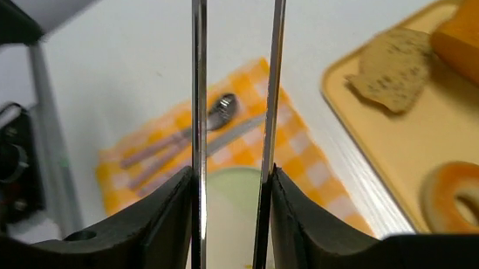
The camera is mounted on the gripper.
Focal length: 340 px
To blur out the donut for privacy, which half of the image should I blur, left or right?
right
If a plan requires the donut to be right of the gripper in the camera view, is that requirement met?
yes
